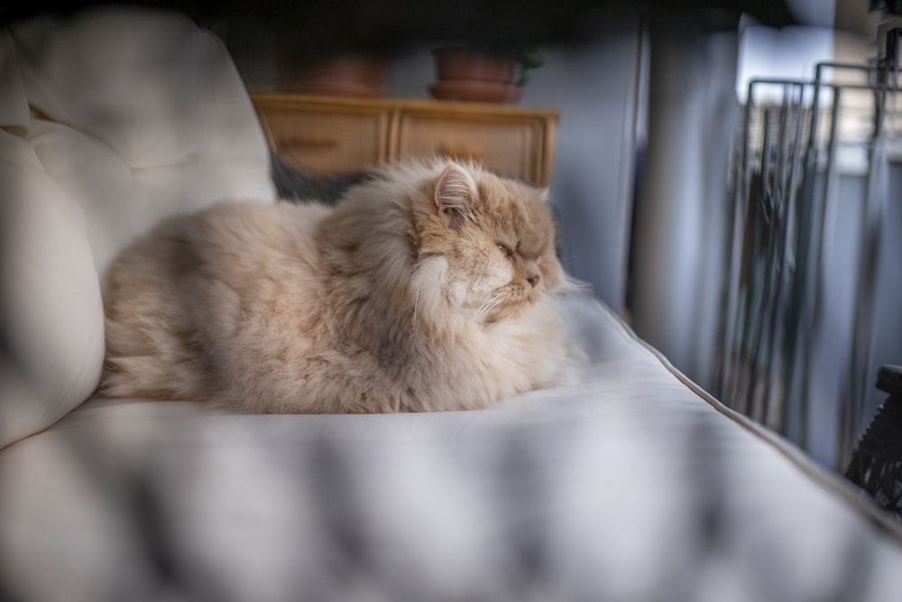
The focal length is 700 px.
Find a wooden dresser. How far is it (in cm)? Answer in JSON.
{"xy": [408, 134], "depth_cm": 155.8}
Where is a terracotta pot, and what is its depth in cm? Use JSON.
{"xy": [340, 76], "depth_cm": 117.5}
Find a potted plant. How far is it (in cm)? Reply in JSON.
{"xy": [483, 73], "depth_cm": 123.7}
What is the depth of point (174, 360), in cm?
200.5
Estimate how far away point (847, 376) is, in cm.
125.7
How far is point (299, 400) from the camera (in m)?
1.977
